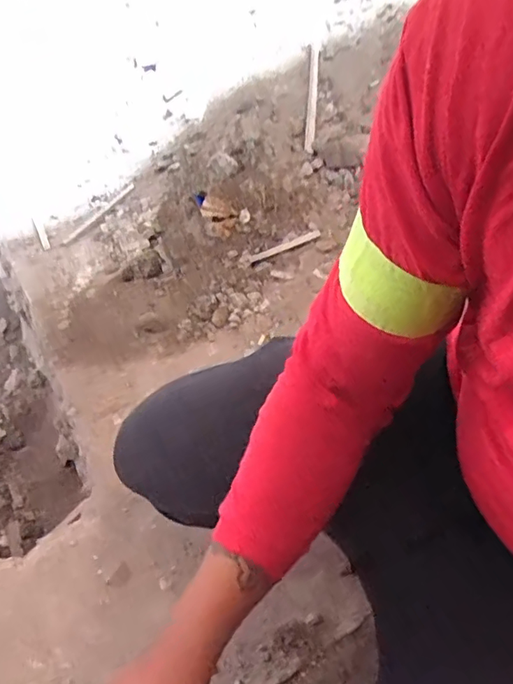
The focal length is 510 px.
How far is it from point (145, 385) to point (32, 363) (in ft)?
1.647

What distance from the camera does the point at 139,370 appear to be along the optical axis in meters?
1.002

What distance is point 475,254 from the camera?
0.876 ft

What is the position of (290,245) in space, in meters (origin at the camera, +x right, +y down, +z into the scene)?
(0.072, -0.205, 1.091)

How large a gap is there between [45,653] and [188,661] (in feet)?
1.420

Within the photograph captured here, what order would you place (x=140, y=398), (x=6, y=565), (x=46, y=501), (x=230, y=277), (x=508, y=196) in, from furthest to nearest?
(x=46, y=501) → (x=230, y=277) → (x=140, y=398) → (x=6, y=565) → (x=508, y=196)

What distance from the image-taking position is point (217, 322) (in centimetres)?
103.9

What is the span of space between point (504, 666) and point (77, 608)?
1.899 ft

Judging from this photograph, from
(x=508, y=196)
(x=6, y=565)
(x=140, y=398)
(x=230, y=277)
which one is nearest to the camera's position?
(x=508, y=196)

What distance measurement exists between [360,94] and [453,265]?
1.018 m

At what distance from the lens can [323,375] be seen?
382 mm

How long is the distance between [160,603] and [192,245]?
718 millimetres

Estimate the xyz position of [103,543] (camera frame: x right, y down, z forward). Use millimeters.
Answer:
(-233, 306, 776)

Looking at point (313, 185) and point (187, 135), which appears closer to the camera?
point (313, 185)

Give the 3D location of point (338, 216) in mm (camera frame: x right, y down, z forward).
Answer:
(179, -274, 1115)

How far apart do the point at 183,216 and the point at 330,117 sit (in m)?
0.396

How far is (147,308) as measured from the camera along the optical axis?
109.5 cm

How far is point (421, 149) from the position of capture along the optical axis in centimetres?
25.2

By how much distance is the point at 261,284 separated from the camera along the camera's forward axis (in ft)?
3.575

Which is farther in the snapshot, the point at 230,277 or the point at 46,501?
the point at 46,501

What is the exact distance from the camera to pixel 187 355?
102.1cm

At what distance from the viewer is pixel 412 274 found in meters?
0.299

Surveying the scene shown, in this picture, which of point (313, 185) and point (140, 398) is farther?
point (313, 185)
